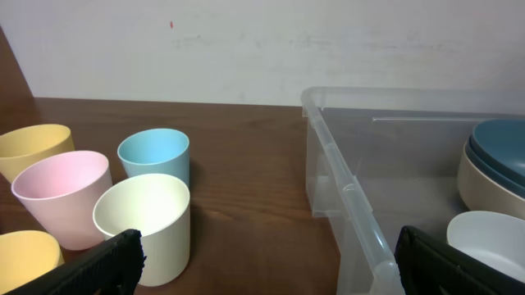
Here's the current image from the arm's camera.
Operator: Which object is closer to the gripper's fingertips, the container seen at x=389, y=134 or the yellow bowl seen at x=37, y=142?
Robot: the container
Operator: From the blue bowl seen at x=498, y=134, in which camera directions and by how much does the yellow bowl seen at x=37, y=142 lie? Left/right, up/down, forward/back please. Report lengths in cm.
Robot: 59.0 cm to the left, 1.0 cm down, 2.0 cm back
